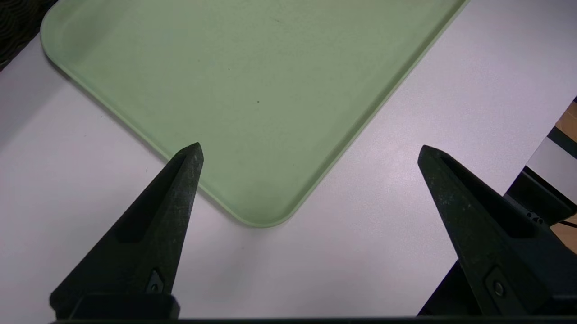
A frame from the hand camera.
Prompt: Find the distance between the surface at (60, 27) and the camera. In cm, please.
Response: About 25.1 cm from the camera.

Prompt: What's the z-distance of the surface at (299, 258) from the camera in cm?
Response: The surface at (299, 258) sits about 25.2 cm away.

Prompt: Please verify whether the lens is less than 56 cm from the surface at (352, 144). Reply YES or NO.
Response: YES

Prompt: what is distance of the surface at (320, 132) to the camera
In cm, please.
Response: Maybe 26.2 cm.

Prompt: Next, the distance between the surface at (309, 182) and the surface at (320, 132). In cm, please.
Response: About 4.6 cm, straight-line.

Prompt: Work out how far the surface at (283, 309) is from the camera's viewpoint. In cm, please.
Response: I'd say 24.7 cm.

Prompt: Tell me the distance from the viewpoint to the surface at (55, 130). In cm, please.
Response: Approximately 25.0 cm.

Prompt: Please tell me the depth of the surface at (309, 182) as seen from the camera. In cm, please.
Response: The depth is 25.7 cm.

